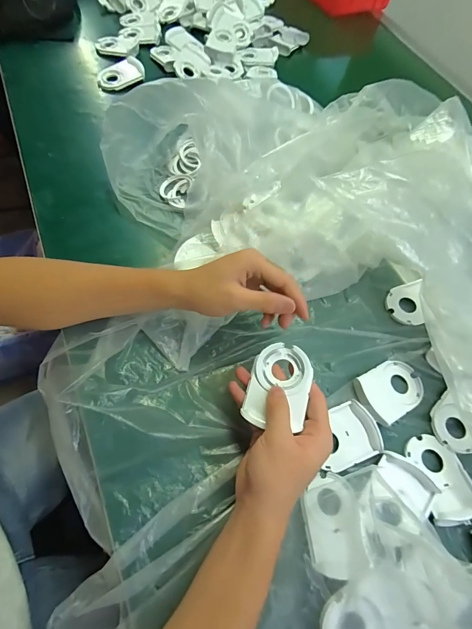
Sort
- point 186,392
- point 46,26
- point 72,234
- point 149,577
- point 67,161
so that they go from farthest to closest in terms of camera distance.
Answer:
point 46,26, point 67,161, point 72,234, point 186,392, point 149,577

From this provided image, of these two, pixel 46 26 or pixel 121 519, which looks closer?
pixel 121 519

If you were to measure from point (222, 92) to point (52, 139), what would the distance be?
0.280 metres

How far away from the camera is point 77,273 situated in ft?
1.071

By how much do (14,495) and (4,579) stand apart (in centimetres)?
9.9

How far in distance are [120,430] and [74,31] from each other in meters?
0.812

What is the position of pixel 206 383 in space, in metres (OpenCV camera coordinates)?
(-0.035, 0.078, 0.352)

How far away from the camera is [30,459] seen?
43.8 centimetres

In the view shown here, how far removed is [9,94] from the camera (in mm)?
550

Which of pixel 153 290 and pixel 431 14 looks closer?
pixel 153 290

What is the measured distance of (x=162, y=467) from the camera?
0.305 metres

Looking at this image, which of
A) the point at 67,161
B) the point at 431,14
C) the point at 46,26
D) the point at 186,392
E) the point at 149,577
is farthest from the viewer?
the point at 431,14

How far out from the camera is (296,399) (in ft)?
0.996

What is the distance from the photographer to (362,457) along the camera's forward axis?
0.337 m

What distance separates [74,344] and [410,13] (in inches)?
74.03

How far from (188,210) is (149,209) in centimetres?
5.8

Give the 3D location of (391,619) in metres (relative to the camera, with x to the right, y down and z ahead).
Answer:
(0.122, 0.243, 0.254)

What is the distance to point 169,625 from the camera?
0.231m

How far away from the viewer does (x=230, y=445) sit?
0.327 m

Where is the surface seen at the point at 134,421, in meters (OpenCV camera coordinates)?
(-0.099, 0.104, 0.300)

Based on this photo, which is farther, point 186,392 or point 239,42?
point 239,42

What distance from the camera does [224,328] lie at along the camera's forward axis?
15.28 inches

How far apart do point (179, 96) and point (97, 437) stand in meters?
0.425
